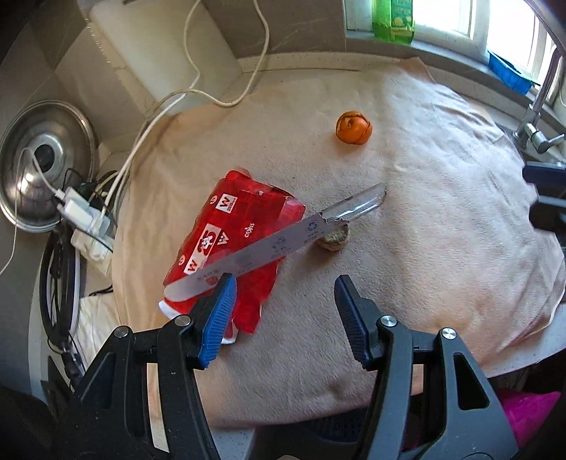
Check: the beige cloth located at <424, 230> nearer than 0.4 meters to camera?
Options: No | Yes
Yes
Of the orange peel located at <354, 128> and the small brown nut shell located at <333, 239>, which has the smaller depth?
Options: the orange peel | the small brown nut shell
the small brown nut shell
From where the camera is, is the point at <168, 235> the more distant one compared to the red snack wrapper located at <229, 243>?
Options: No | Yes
Yes
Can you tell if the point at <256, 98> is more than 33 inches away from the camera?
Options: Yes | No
No
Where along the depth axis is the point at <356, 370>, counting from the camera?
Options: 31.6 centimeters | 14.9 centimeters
14.9 centimeters
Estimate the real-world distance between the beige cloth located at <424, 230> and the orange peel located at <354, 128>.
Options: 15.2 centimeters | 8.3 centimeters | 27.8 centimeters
15.2 centimeters
